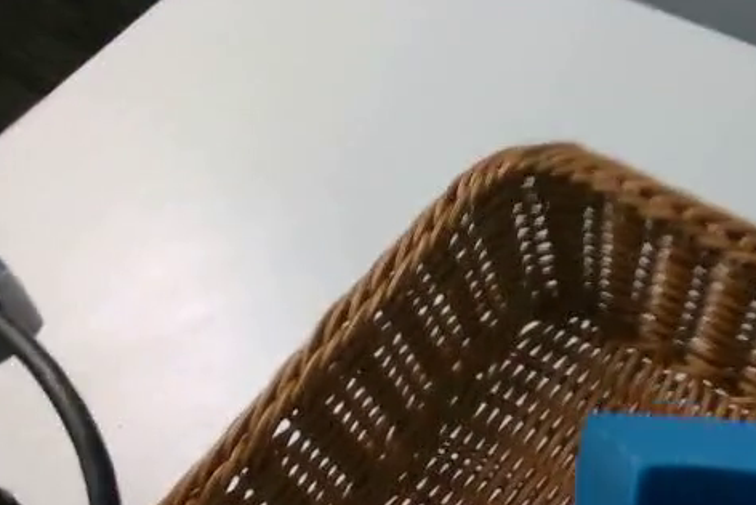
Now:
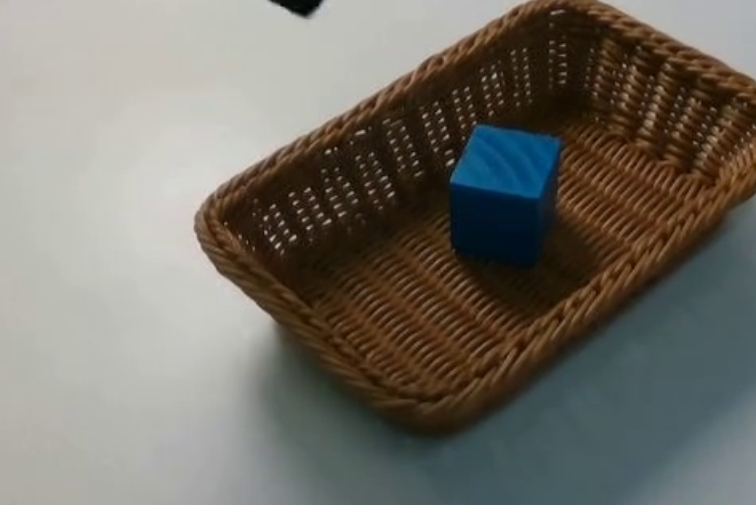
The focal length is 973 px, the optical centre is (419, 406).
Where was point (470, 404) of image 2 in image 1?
out of view
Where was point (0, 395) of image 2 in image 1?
out of view
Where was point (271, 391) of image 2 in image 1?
out of view
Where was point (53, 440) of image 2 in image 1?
out of view
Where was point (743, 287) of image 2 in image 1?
out of view
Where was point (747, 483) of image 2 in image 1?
out of view
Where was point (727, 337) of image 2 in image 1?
out of view
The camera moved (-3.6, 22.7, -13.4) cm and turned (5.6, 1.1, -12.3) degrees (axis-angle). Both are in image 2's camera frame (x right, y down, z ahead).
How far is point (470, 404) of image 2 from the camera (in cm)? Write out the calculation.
Match in image 1: out of view, so can't triangulate
Estimated depth ~ 43.3 cm
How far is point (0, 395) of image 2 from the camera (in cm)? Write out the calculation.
Match in image 1: out of view, so can't triangulate
Estimated depth ~ 52.6 cm
